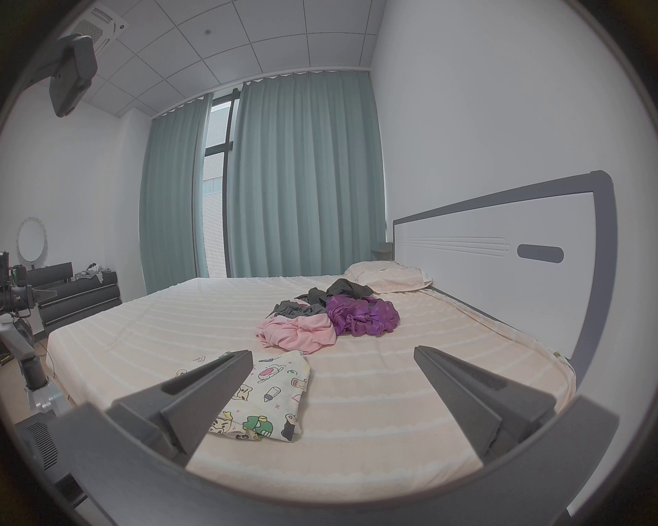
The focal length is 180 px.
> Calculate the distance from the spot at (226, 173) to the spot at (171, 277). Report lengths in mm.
About 1526 millimeters.
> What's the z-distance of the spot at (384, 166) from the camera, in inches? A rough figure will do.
Around 65 inches.
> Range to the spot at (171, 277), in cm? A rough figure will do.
About 187 centimeters from the camera.
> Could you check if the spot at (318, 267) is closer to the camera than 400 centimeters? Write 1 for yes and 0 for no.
1
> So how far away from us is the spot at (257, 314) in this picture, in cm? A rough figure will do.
It's roughly 73 centimeters from the lens.
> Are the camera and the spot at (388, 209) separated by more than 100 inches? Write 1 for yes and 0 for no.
0
